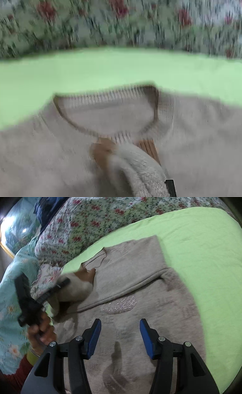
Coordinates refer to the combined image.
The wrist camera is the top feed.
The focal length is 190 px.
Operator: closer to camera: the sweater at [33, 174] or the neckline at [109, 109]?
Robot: the sweater
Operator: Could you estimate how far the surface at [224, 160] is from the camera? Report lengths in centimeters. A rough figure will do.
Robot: approx. 21 cm
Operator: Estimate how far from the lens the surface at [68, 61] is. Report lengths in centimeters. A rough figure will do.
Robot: approx. 35 cm
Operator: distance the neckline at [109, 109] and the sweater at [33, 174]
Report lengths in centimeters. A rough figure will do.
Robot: approx. 13 cm
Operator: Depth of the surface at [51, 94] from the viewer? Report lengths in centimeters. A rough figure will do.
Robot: approx. 28 cm
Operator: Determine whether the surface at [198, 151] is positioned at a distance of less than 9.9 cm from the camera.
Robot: no
